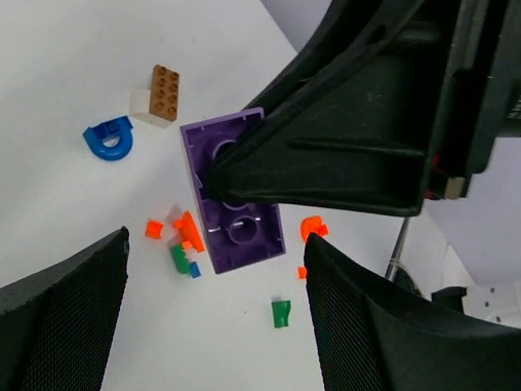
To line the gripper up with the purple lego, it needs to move 1.1cm to the right.
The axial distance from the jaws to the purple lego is 0.9cm.
